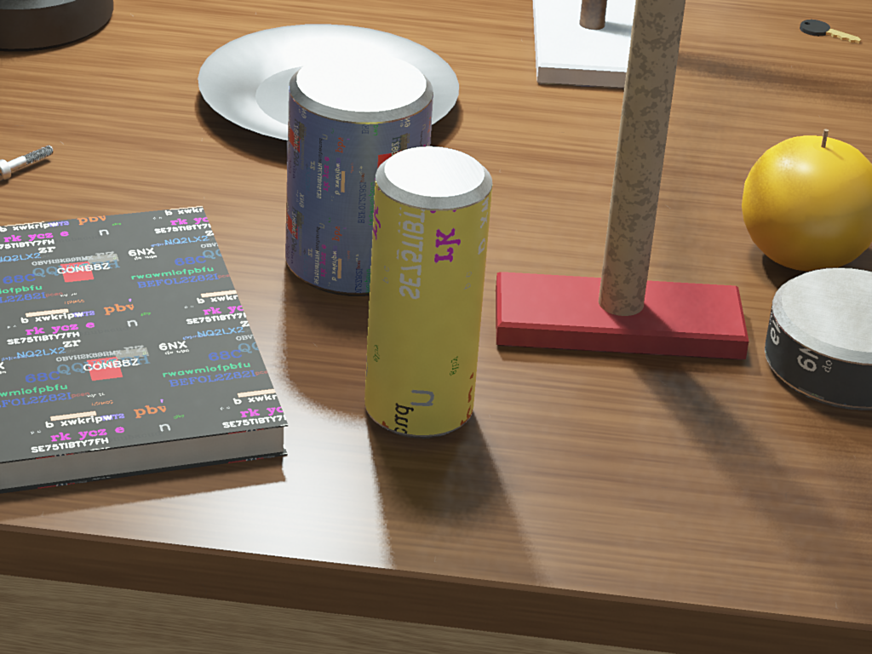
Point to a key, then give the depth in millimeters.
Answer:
(824,30), 1384 millimeters

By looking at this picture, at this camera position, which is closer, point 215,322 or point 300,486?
point 300,486

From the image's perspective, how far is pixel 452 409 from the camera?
975 mm

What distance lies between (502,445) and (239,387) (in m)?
0.129

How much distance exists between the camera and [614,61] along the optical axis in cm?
129.8

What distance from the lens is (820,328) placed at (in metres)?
1.020

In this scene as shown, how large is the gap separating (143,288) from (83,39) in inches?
12.76

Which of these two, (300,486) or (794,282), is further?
(794,282)

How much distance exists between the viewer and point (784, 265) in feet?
3.668

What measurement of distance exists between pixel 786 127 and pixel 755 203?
18.1 centimetres

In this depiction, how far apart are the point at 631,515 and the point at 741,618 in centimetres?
7.7

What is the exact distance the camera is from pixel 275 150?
47.57 inches

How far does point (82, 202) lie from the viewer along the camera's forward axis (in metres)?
1.146

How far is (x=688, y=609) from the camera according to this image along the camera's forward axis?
89.5 cm

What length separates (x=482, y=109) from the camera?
1266mm

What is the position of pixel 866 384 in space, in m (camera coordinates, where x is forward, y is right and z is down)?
(1.010, 0.212, 0.028)

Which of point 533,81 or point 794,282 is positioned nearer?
point 794,282

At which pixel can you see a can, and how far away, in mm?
[426,290], 931 mm

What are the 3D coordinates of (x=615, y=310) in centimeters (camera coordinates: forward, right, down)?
(105.4, 9.2, -0.9)
